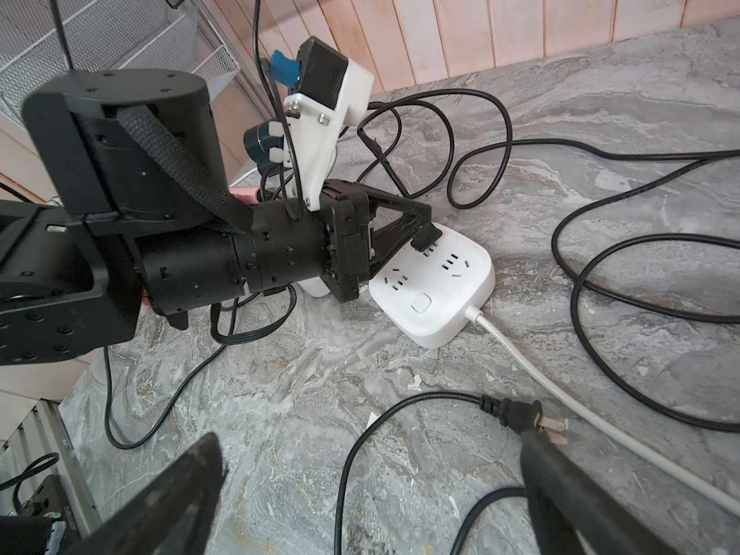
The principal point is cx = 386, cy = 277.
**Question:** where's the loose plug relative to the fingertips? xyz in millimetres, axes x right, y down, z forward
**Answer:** 95, 37, 108

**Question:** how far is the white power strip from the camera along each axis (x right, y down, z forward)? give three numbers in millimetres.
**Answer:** 51, 20, 269

